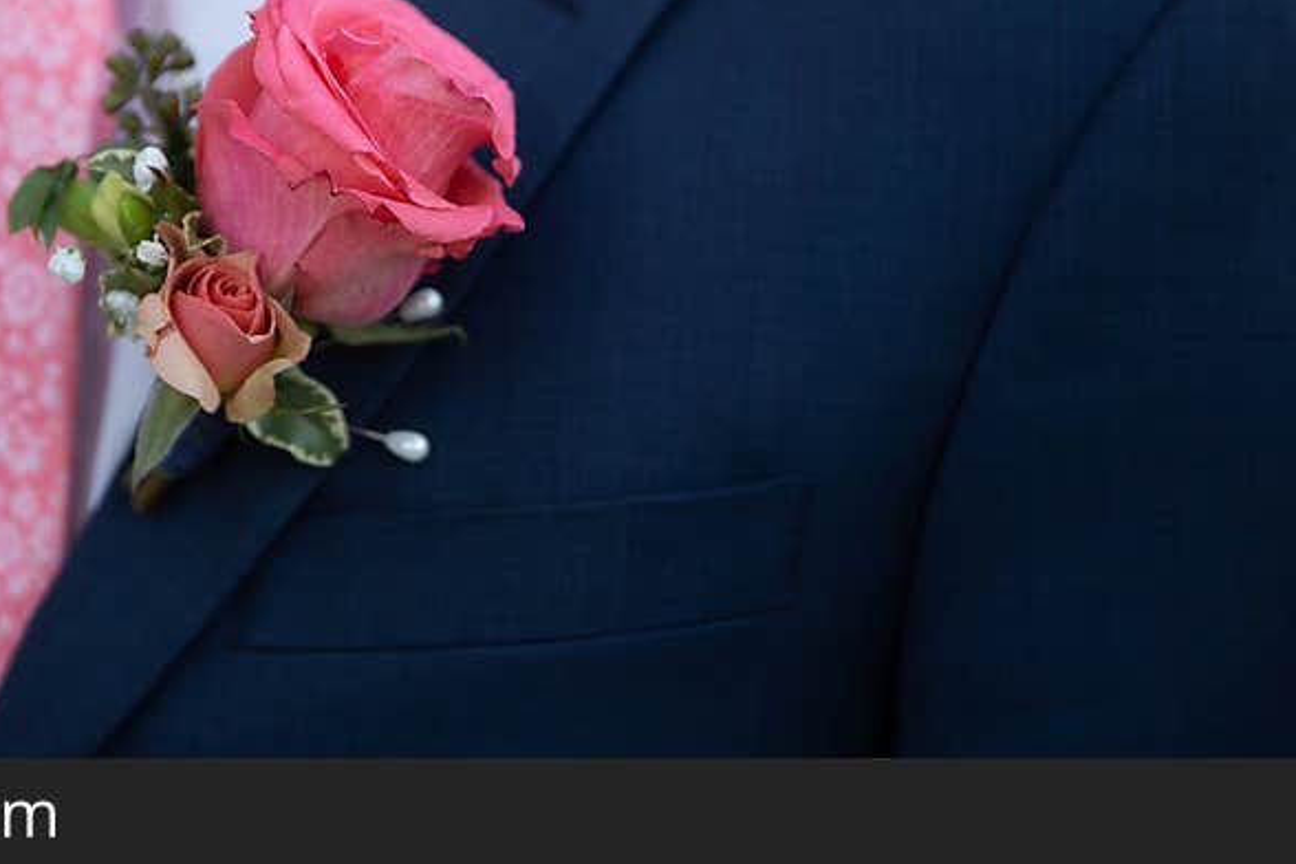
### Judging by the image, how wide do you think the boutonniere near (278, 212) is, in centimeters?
Around 8.4 centimeters

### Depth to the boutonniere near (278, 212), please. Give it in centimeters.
Around 59.5 centimeters

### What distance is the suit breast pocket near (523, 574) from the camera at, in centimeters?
Around 61.7 centimeters

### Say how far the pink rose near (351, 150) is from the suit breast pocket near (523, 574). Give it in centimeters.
Around 9.2 centimeters

